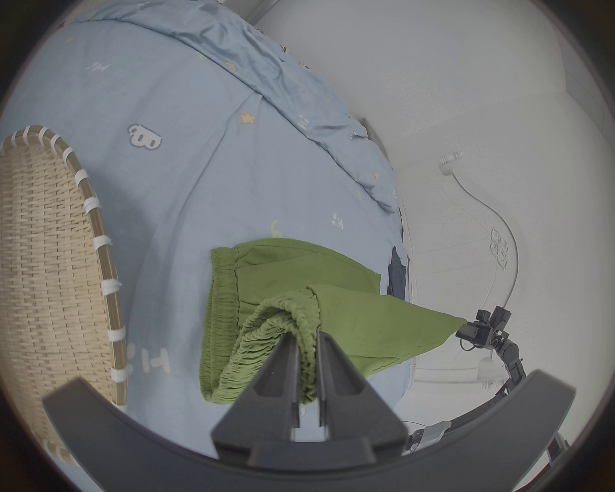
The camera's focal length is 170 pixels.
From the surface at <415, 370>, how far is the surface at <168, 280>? The distance is about 1.124 m.
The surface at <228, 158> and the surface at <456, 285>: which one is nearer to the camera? Pretty sure it's the surface at <228, 158>.
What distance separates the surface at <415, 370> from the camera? Looks like 0.678 m.
